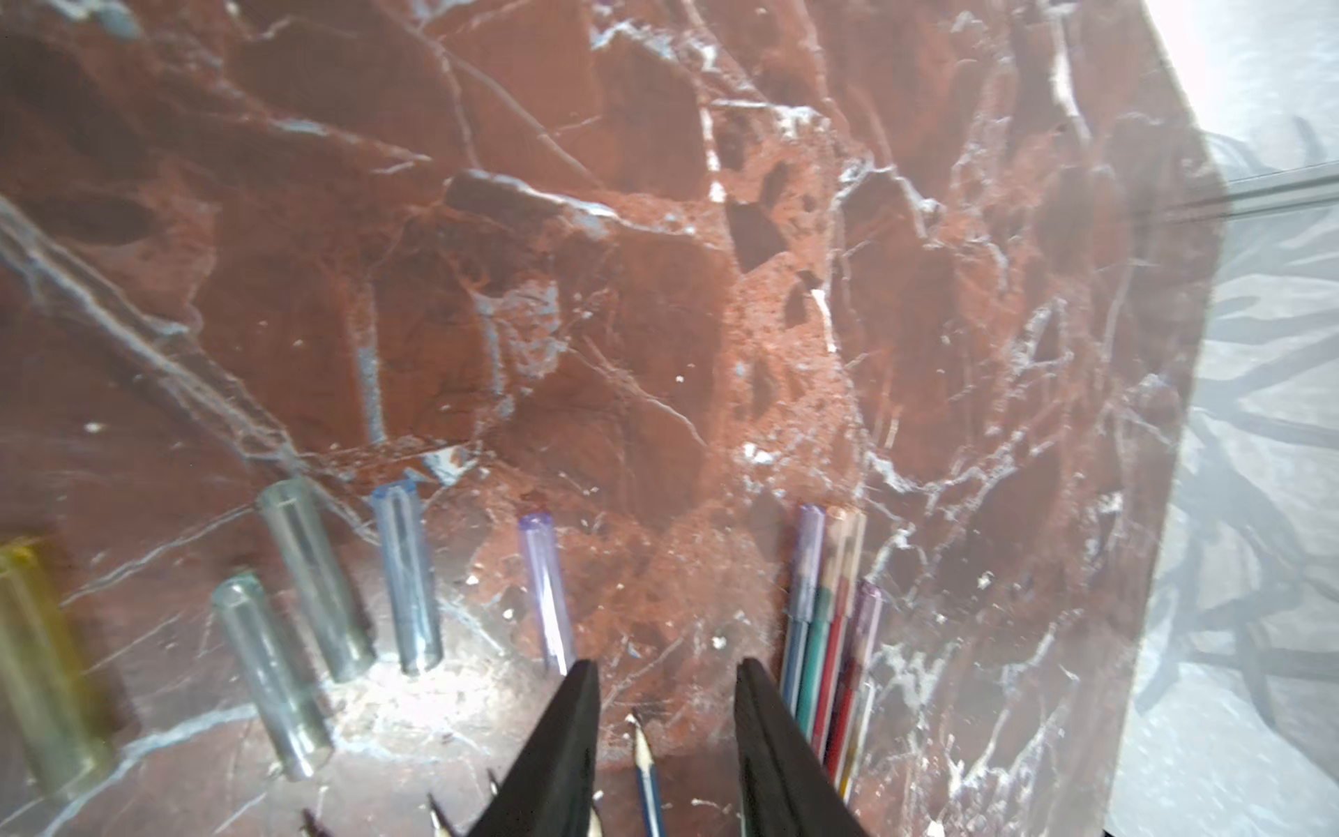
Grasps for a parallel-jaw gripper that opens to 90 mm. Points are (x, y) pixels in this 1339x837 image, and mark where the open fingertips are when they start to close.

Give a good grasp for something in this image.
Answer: [[774, 615], [861, 584]]

